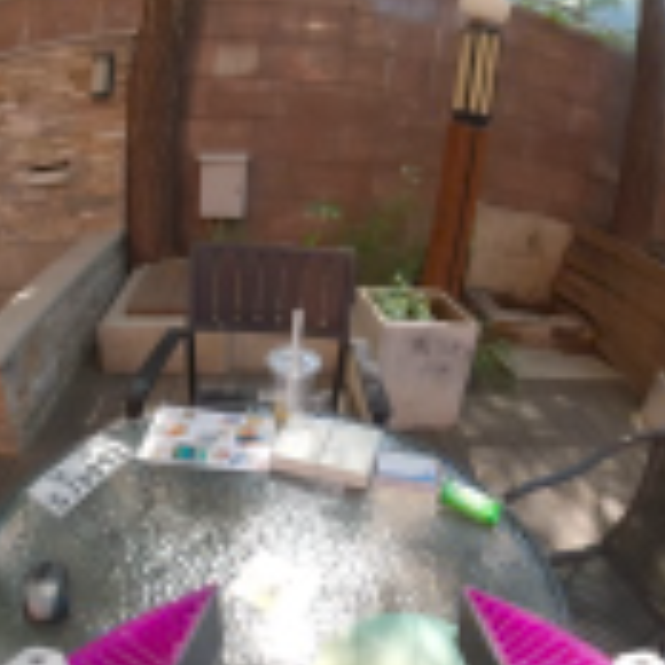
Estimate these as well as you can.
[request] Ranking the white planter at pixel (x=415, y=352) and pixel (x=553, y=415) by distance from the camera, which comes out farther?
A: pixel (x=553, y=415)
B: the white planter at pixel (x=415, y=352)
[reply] A: pixel (x=553, y=415)
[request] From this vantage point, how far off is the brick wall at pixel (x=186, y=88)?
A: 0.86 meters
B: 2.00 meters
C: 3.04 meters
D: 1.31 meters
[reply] C: 3.04 meters
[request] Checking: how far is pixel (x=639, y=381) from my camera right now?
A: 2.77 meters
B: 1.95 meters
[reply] A: 2.77 meters
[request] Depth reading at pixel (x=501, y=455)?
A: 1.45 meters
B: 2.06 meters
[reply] B: 2.06 meters
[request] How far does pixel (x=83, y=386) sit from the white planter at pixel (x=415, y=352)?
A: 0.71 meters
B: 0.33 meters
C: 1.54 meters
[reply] C: 1.54 meters
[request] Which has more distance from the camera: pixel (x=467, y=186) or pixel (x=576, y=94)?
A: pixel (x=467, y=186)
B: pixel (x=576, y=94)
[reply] B: pixel (x=576, y=94)
